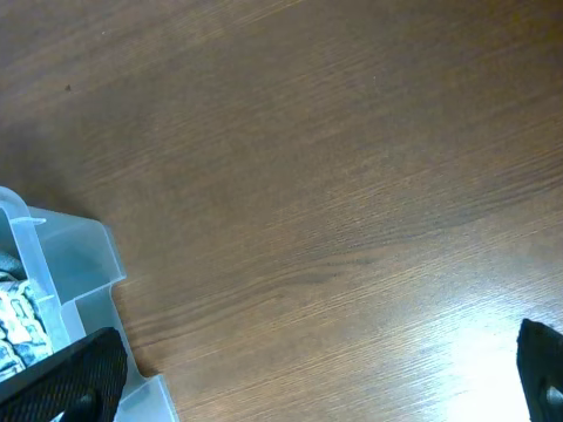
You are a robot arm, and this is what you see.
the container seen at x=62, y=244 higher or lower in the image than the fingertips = higher
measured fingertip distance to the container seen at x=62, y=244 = 0.272m
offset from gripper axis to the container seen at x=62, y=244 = left 0.189m / down 0.075m
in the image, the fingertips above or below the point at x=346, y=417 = above
